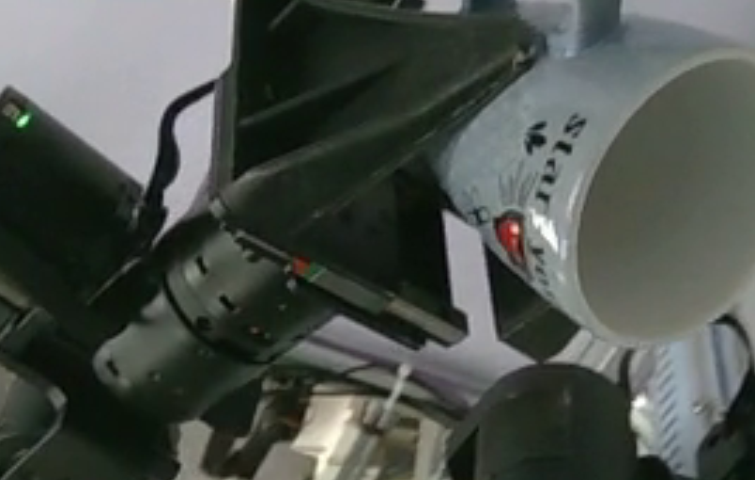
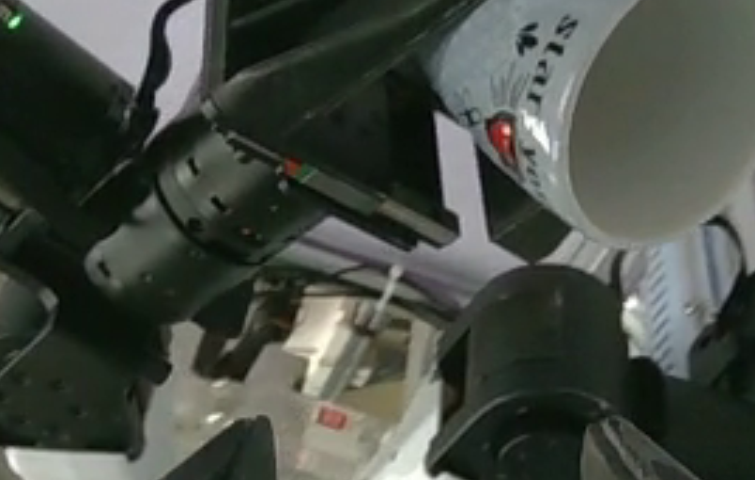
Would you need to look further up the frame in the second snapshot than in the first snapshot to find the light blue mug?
yes

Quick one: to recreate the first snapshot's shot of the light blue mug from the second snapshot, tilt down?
no

